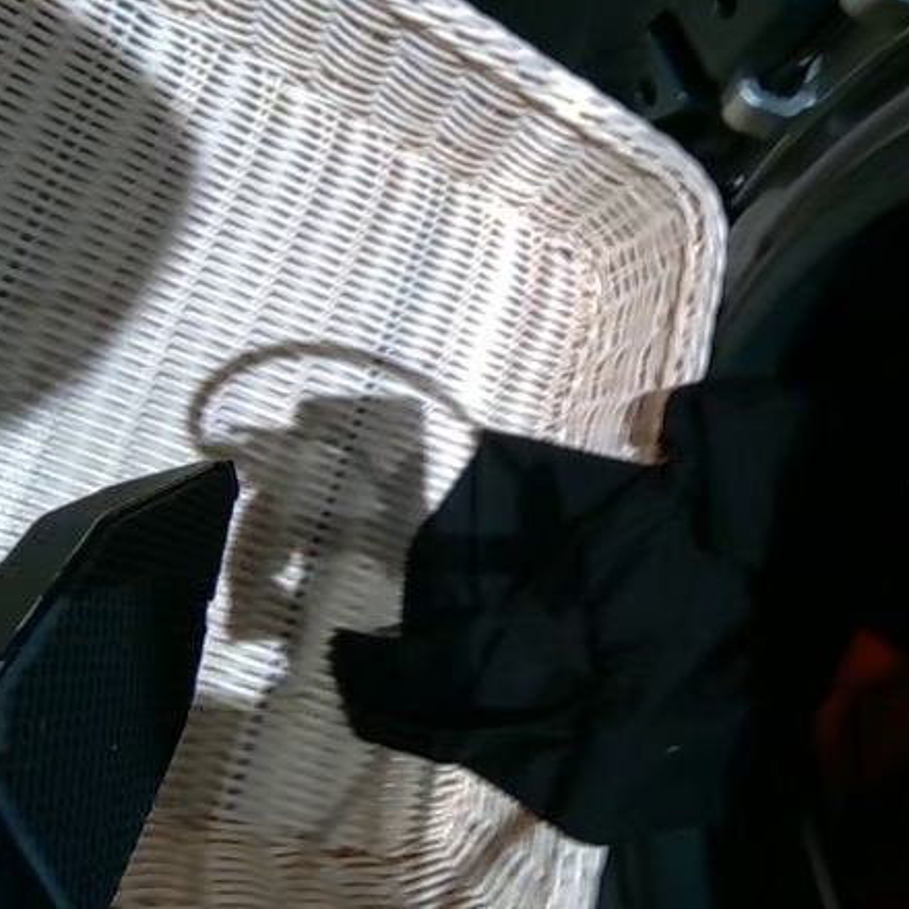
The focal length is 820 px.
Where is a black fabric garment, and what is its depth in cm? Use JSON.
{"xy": [622, 631], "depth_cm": 27.9}
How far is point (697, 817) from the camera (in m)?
0.29
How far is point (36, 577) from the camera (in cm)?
7.5
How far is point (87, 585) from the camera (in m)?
0.08
